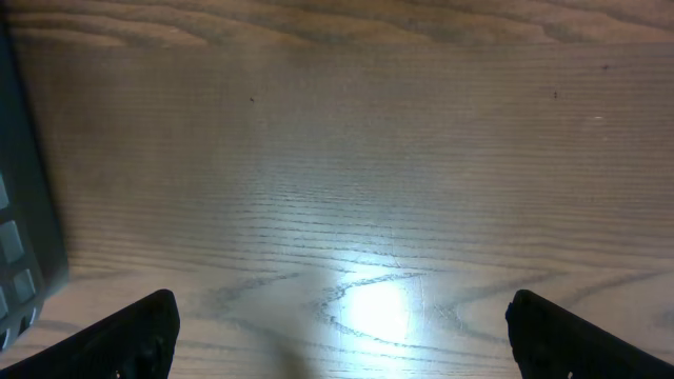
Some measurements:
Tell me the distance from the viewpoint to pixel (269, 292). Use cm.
Estimated at 29.7 cm.
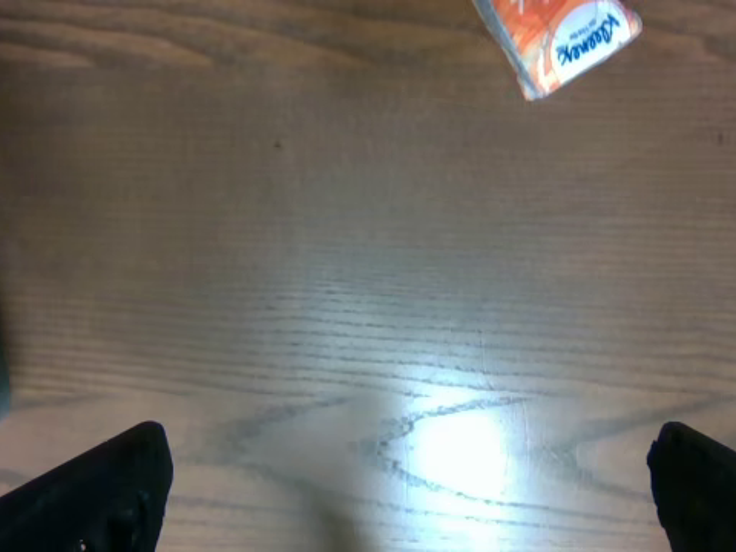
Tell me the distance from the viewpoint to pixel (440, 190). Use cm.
Estimated at 25.7 cm.
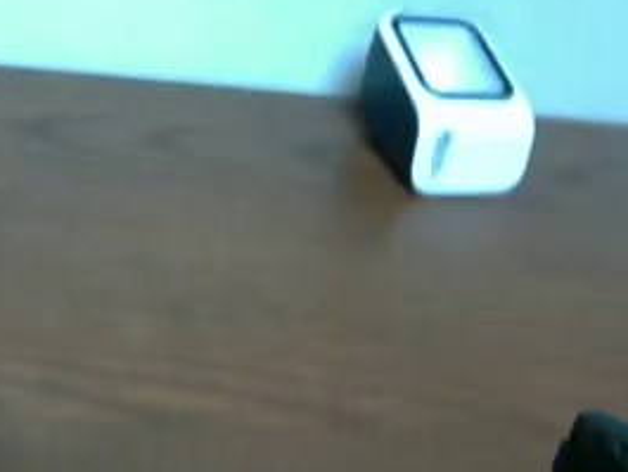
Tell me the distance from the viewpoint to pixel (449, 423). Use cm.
Estimated at 36.8 cm.
